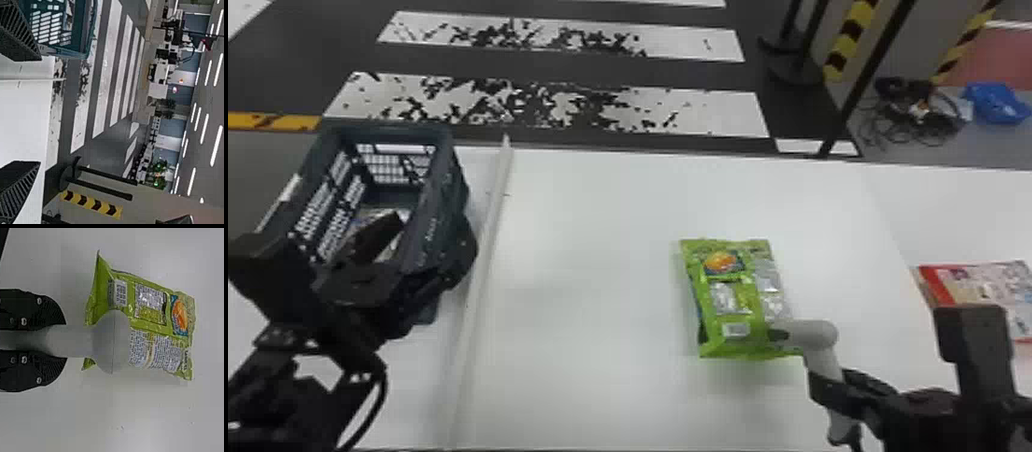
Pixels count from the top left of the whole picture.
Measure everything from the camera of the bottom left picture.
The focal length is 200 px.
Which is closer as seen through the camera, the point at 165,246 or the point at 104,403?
the point at 104,403

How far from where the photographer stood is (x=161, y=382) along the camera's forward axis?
376 millimetres

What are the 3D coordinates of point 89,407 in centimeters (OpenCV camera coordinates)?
(-3.3, 10.3, 31.1)

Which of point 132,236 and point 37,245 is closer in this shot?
point 37,245

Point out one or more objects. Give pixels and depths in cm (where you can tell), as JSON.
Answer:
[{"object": "green bag", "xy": [150, 323], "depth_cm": 30.7}, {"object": "scanner", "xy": [110, 342]}]

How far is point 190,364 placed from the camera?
38.9 cm

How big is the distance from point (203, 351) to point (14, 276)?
0.388m

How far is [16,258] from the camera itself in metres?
0.288

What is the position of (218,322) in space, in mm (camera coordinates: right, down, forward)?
(261, -42, 475)

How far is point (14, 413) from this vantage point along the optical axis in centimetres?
26.7

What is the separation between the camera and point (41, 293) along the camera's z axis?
298 millimetres

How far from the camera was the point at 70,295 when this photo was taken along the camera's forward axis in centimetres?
31.7

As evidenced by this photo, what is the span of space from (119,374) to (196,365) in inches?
7.45

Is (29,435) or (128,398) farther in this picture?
(128,398)

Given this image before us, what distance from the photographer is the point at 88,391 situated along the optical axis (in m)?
0.313

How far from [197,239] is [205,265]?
0.066m

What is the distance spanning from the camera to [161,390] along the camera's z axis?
0.376 metres

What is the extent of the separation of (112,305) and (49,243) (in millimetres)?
138
